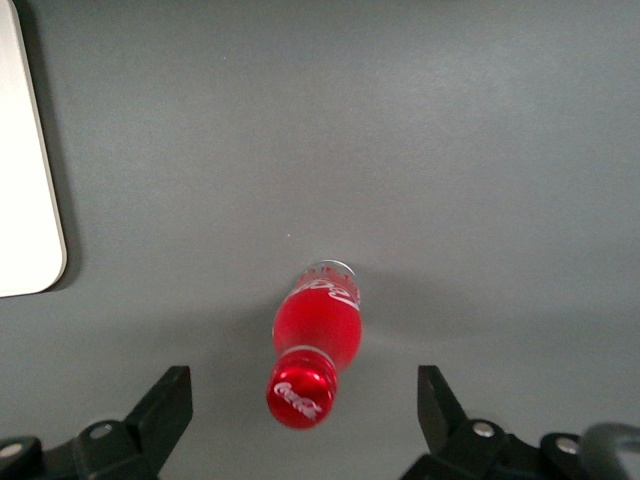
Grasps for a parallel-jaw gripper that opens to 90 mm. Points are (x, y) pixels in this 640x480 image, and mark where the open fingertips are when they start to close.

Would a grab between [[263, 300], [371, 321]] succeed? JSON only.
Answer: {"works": false, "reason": "slips"}

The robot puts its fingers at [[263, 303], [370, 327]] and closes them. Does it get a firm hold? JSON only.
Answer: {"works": false, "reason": "slips"}

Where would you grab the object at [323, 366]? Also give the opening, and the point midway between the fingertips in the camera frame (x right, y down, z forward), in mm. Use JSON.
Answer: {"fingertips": [[253, 354], [359, 376]], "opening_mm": 49, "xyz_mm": [-8, 57, 176]}

